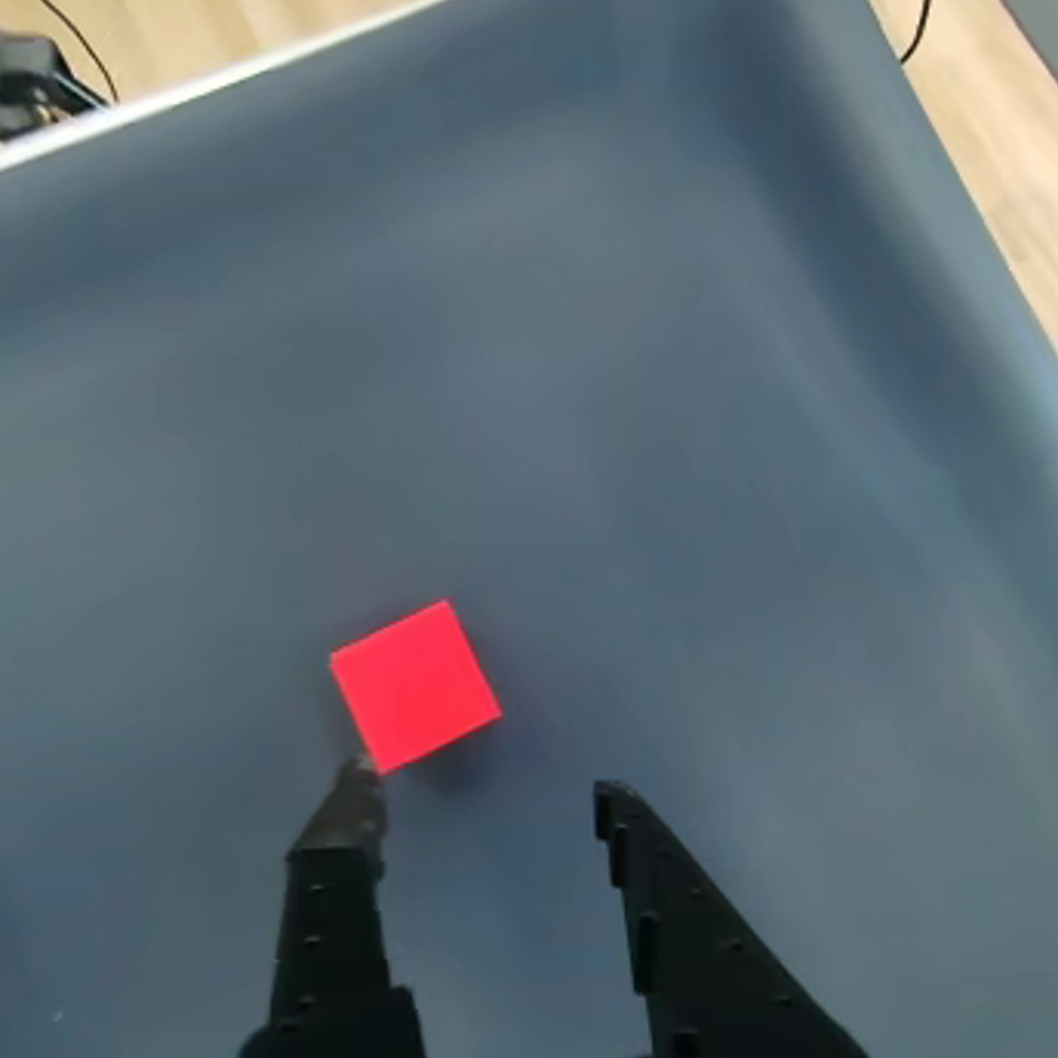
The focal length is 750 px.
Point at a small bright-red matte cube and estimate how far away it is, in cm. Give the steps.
Pixel: (419, 693)
Opposite edges: (385, 627), (442, 746)
Size in pixels = √((442 − 385)² + (746 − 627)²) = 132 px
Actual size ≈ 2.9 cm
Depth = focal length × actual size ÷ size in pixels = 750 × 2.9 ÷ 132 = 16.5 cm
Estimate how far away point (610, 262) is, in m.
0.200
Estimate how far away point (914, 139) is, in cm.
20.7
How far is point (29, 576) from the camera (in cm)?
18.8
